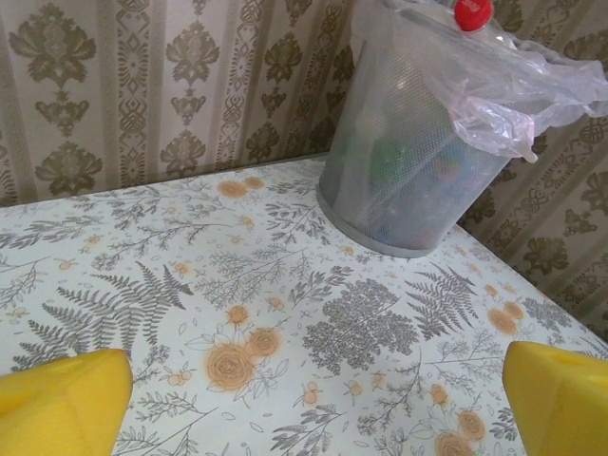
<question>The spot at pixel (516, 363) further away than the spot at pixel (28, 274)?</question>
<answer>no</answer>
<question>Please compare the spot at pixel (375, 179) and the spot at pixel (474, 428) and say which is nearer to the camera.</question>
<answer>spot at pixel (474, 428)</answer>
<question>Is the spot at pixel (207, 197) out past 1100 mm from the camera?</question>
<answer>no</answer>
<question>Not the pixel distance, the real one: how far is the spot at pixel (375, 179) from the spot at pixel (28, 274)? I need it in mm. Just the number.</question>
<answer>377</answer>
<question>Is the spot at pixel (73, 378) nearer the camera than the spot at pixel (183, 357) is?</question>
<answer>yes</answer>
<question>The spot at pixel (207, 197) from the spot at pixel (516, 363), distance? I need it in mm. Just the number.</question>
<answer>456</answer>
